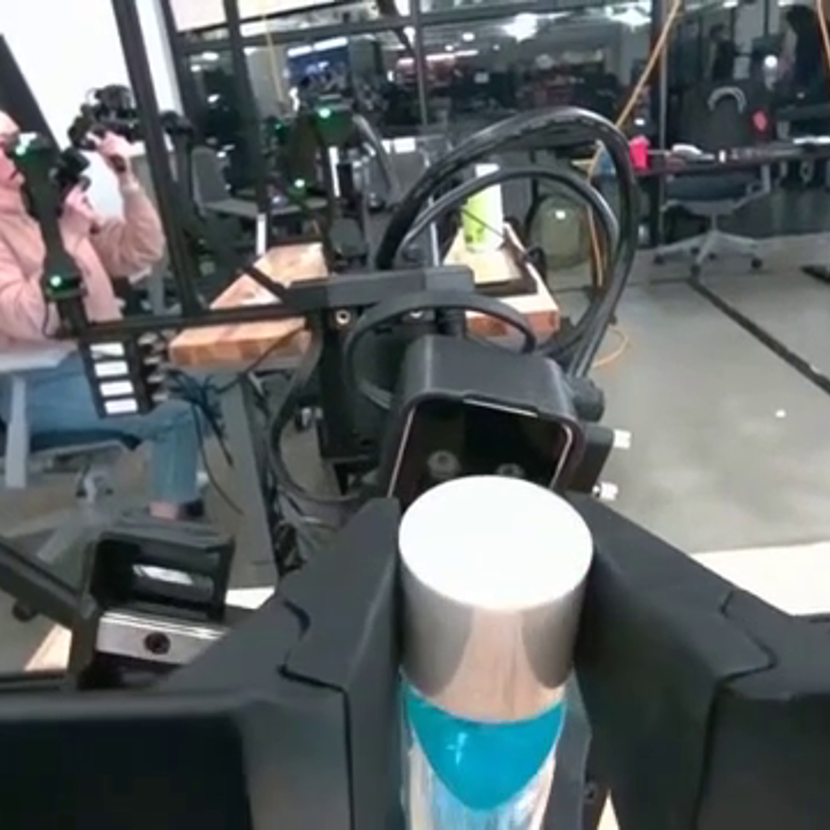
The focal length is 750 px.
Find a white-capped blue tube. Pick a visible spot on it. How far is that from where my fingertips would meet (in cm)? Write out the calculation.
Where the fingertips would meet: pixel (494, 534), depth ≈ 10.9 cm
White-capped blue tube: pixel (496, 545), depth ≈ 8.9 cm
Forward = object depth − fingertip depth = 8.9 − 10.9 = -2.0 cm
Right of the fingertips ≈ -0.2 cm
Down from the fingertips ≈ -0.2 cm
Straight-line distance = √(forward² + right² + down²) = √((-2.0)² + (-0.2)² + (-0.2)²) = 2.0 cm
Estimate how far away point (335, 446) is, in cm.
28.0
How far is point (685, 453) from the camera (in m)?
2.61
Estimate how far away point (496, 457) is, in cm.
21.0
